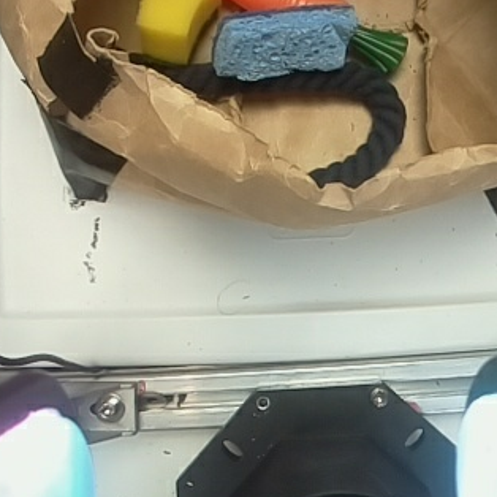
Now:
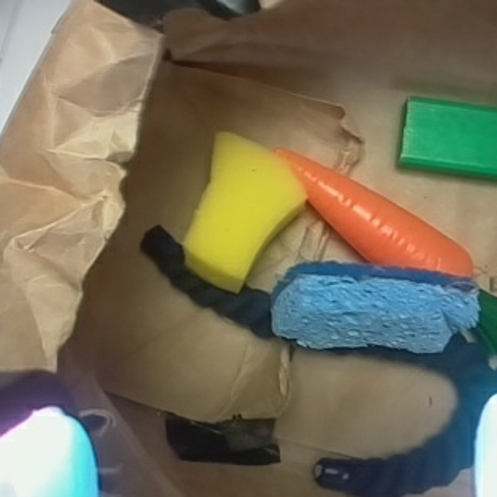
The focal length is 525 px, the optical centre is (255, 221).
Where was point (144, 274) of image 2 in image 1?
hidden
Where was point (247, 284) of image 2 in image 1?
[192, 60]
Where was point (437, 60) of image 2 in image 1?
out of view
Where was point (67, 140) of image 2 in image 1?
out of view
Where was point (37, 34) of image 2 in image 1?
out of view
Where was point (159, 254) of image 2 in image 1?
hidden
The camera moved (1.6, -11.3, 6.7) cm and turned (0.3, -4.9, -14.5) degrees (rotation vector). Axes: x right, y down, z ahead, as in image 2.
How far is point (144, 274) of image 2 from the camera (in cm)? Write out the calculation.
Match in image 1: hidden, so can't triangulate
Estimated depth ≈ 23.9 cm
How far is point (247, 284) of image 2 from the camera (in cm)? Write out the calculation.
Match in image 1: (192, 60)
Lens distortion: small
Without the rotation = (192, 60) rotated by (-0.3, 4.9, 14.5) degrees = (278, 59)
Disparity in y = 59 - 284 = -225 px
Pixels from centre = 59 - 221 = -162 px
Depth = (focal length · move down - pixels from centre · move ahead) / disparity = (525 · (-11.3) - (-162) · 6.7) / (-225) = (-5932.5 - (-1085.4)) / (-225) = -4847.1 / (-225) = 21.5 cm
